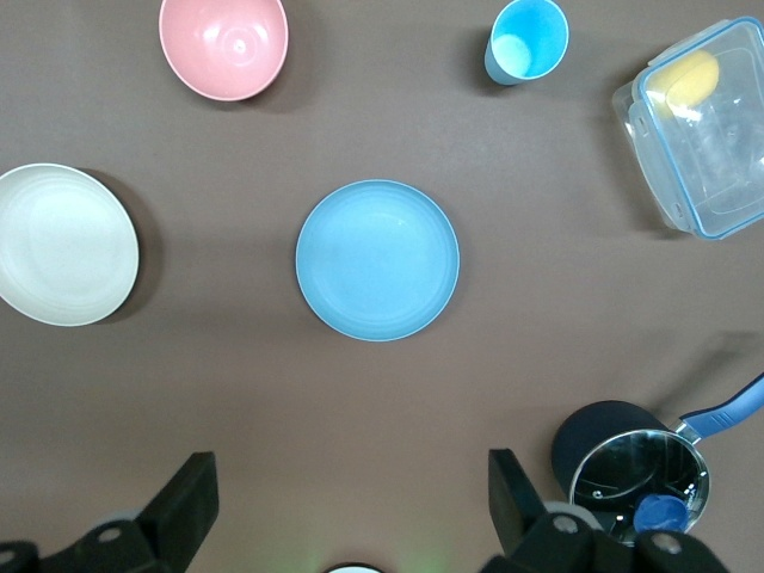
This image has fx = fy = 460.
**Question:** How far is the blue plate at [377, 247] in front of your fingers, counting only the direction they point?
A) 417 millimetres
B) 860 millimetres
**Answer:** A

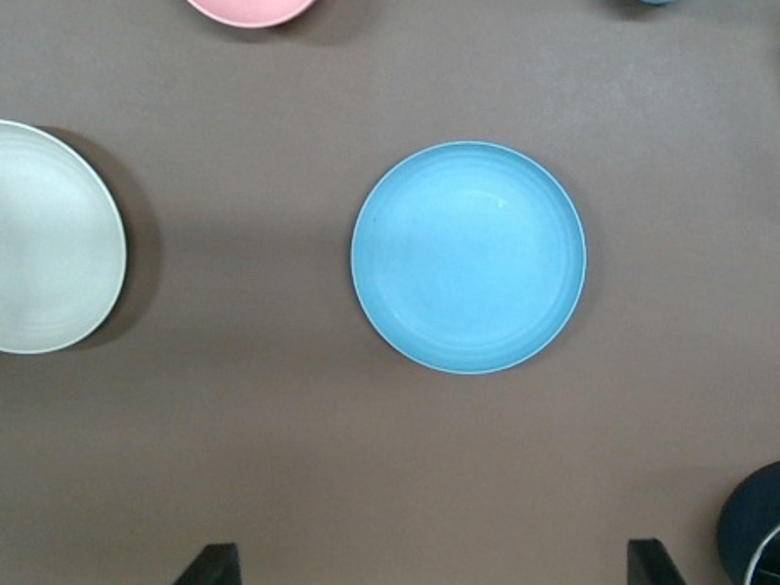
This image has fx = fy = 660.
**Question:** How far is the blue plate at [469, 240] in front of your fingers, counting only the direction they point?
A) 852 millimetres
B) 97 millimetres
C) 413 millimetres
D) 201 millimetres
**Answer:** C

